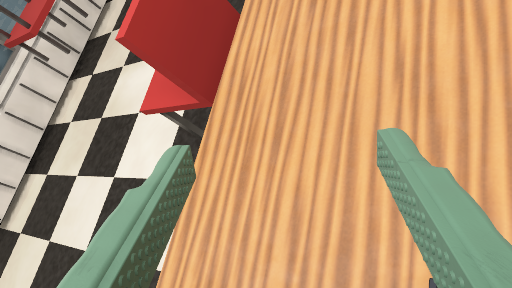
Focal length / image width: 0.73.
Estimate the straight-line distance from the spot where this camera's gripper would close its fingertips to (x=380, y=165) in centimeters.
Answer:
4.1

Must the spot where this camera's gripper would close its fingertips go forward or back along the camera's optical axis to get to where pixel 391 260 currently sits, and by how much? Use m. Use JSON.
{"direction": "forward", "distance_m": 0.459}

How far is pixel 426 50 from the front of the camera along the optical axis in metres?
0.757

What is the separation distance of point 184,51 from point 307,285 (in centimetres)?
102.1

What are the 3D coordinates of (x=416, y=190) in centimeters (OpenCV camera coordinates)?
(4.8, 1.4, 11.4)

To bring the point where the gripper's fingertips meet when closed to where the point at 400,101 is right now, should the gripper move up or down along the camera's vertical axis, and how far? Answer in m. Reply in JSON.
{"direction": "up", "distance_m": 0.088}

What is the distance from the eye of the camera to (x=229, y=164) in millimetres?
939

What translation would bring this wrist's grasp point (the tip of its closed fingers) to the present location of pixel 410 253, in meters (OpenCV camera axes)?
(0.239, 0.173, 0.447)

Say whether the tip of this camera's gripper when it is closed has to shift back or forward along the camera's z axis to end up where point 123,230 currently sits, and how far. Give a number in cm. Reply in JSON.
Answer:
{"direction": "back", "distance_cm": 5.7}

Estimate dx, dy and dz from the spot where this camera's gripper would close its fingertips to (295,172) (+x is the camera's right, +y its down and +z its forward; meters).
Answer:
(0.073, 0.057, 0.646)

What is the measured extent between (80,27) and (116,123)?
1.489 m

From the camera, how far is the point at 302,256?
72.2 cm

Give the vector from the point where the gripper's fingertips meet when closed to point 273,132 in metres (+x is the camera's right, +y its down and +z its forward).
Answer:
(0.030, -0.032, 0.732)

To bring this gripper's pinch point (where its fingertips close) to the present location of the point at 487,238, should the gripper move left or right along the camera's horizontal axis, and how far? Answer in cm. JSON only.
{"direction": "right", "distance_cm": 4.4}

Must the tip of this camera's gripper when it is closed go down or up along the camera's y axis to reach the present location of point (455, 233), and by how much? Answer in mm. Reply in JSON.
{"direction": "down", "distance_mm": 18}

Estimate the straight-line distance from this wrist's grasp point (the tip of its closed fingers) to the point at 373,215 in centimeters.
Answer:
55.9

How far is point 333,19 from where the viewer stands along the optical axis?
0.946m

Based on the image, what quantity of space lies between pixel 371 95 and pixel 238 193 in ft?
1.203

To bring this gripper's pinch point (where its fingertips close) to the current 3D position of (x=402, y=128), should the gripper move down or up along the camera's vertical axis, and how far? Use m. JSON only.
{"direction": "up", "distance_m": 0.034}

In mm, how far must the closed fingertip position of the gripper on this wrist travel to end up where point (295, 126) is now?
707
